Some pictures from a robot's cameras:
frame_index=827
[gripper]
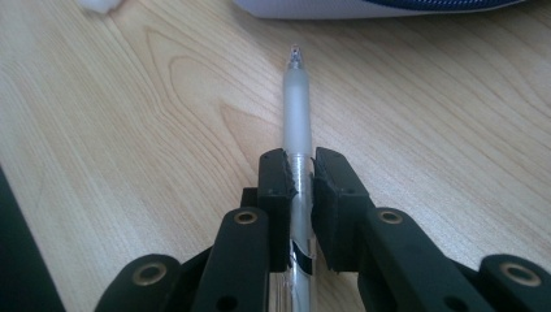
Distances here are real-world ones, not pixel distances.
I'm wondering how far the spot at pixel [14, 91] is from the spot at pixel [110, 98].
0.059 m
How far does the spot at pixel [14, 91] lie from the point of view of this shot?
0.154 m
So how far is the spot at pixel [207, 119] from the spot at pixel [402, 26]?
0.104 m
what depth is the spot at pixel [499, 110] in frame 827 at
0.116 m
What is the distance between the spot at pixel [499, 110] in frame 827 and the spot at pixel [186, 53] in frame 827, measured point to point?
0.147 m
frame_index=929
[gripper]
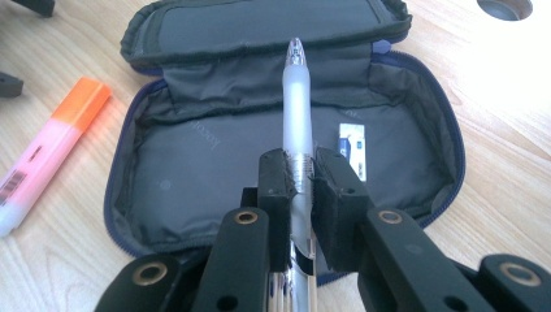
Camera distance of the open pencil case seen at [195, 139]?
0.201 m
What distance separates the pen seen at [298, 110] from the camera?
0.101 m
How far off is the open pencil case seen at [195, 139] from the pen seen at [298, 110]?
0.119 m
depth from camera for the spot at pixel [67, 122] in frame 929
0.200 m
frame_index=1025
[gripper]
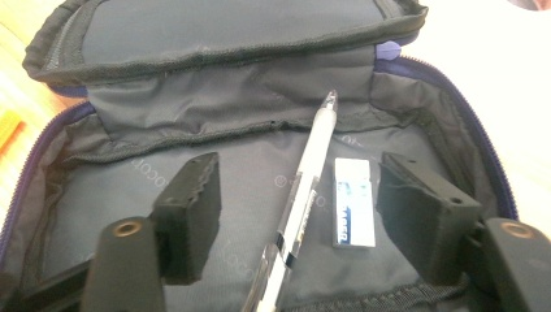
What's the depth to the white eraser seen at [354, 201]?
0.134 m
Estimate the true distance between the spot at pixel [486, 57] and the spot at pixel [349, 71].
0.113 m
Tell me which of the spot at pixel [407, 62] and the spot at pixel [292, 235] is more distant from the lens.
the spot at pixel [407, 62]
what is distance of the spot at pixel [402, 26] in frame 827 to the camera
0.137 m
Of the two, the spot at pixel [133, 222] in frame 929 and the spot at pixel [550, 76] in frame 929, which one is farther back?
the spot at pixel [550, 76] in frame 929
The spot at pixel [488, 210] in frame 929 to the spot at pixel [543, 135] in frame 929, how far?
0.080 m
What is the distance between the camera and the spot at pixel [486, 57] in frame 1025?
0.192 m
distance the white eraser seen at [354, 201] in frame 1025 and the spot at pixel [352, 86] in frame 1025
0.065 m
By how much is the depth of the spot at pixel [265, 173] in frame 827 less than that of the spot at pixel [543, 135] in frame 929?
0.125 m
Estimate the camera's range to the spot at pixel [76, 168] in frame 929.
0.203 m
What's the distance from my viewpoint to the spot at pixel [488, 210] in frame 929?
0.187 m
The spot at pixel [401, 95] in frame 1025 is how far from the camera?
0.155 m
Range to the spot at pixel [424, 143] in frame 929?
0.194 m
